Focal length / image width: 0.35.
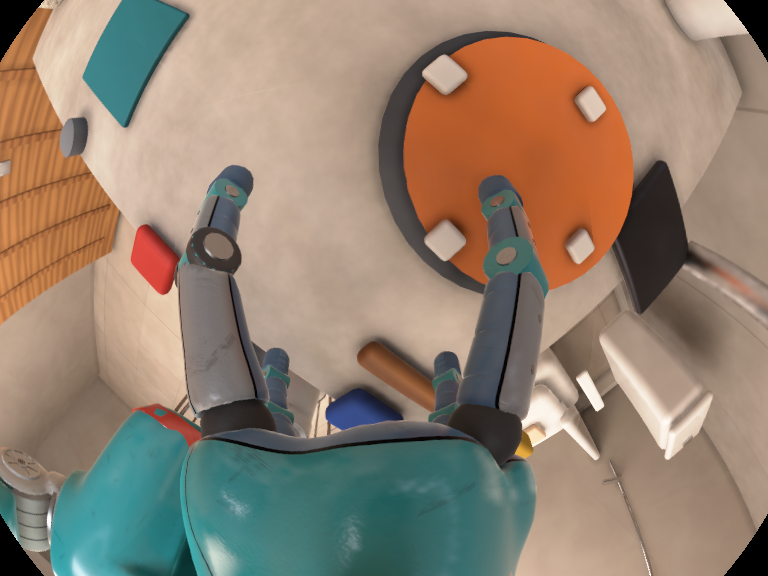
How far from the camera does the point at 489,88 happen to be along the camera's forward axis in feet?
0.350

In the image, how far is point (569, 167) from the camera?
0.120 m

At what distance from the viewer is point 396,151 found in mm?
146

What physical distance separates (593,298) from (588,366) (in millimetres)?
1699

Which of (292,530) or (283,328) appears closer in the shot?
(292,530)

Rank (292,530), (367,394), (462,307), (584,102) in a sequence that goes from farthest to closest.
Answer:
(367,394), (462,307), (584,102), (292,530)

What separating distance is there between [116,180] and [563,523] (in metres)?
2.164

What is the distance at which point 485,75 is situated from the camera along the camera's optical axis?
4.08 inches

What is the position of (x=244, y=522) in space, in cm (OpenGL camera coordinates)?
(-1.9, -3.2, -2.3)

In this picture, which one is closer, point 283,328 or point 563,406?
point 283,328

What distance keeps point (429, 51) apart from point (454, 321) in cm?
19.4

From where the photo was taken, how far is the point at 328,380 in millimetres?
243

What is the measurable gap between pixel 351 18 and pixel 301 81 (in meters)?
0.057

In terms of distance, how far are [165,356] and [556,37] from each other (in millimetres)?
2388

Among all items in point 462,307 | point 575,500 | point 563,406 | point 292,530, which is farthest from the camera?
point 575,500

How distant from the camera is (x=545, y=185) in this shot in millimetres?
127

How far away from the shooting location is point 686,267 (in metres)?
0.149

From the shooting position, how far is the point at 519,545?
3.2cm

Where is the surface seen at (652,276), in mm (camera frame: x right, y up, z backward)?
(250, 11, -160)

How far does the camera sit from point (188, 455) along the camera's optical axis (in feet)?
0.107

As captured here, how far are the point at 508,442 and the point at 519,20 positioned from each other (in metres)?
0.233

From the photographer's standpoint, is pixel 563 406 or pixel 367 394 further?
pixel 563 406

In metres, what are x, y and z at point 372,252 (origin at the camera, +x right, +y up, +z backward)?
(-0.008, 0.025, -0.185)
